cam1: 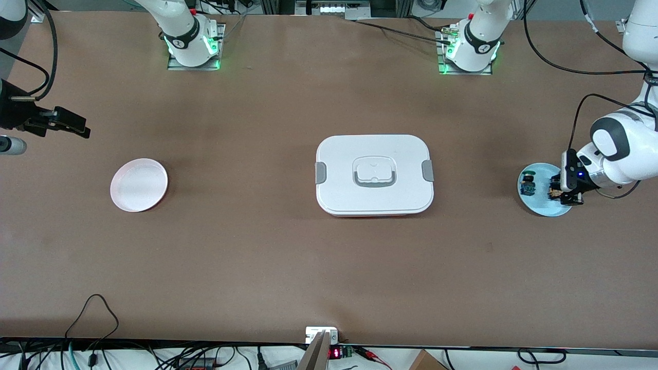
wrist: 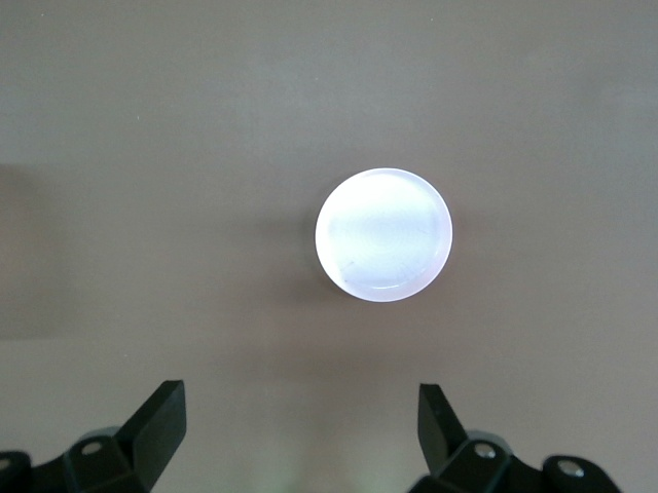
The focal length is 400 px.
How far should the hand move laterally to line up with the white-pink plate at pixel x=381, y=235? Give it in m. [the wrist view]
Right: 0.084 m.
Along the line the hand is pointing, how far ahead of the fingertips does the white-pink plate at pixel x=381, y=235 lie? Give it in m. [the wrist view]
0.395 m.
